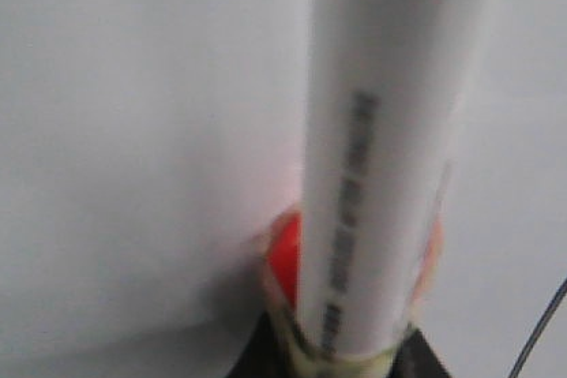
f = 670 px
Operator: If you trim the photo inward from its right edge, which gets cut off first, the pen located at (400, 148) or the stroke located at (562, 310)? Format: JSON
Robot: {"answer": "the stroke"}
Operator: After turning the picture upside down, would the pen located at (400, 148) end up nearer the bottom edge than the stroke located at (562, 310)? Format: JSON
Robot: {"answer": "yes"}
Operator: Using column numbers that increase to the right, is the column of the pen located at (400, 148) the smaller number compared with the stroke located at (562, 310)? Format: JSON
Robot: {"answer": "yes"}
Operator: Suppose the picture is drawn on a screen starting at its bottom row. Which shows up first, the pen located at (400, 148) or the stroke located at (562, 310)? Format: JSON
Robot: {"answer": "the stroke"}
Operator: With one ping from a sonar on the camera, would it pick up the echo off the stroke located at (562, 310) before the one off the pen located at (400, 148)? Format: JSON
Robot: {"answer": "no"}
